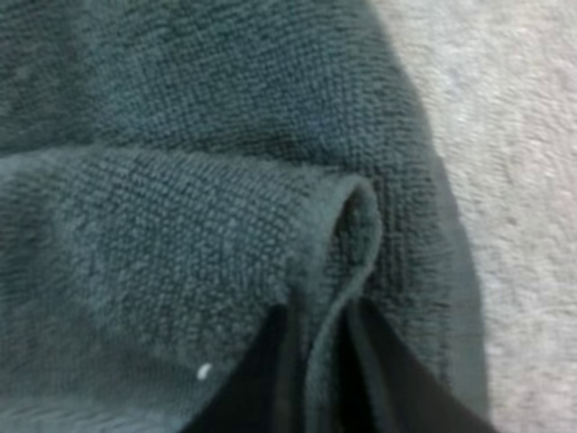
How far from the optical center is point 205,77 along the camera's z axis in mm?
143

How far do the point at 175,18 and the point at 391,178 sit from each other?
7.0cm

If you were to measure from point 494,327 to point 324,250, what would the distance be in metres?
0.042

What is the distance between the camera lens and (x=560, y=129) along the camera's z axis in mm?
124

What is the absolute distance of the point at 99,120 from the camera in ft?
0.487

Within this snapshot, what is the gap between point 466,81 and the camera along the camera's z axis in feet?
0.433

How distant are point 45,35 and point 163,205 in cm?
6.3

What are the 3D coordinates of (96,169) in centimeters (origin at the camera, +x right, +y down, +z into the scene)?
(-5.1, -1.4, 14.0)

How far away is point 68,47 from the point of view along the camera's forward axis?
0.151m

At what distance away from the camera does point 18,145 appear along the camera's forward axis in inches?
6.06

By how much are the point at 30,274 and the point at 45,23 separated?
0.224 feet

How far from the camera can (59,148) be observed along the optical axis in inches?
5.87

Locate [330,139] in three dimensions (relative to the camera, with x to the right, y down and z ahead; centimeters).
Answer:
(0.9, -2.1, 13.3)

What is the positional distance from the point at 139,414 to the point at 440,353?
7.7 cm

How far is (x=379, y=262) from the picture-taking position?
129mm

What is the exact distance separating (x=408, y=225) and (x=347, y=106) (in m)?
0.032

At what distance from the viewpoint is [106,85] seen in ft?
0.484

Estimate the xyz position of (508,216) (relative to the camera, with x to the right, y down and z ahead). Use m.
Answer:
(0.048, -0.002, 0.125)
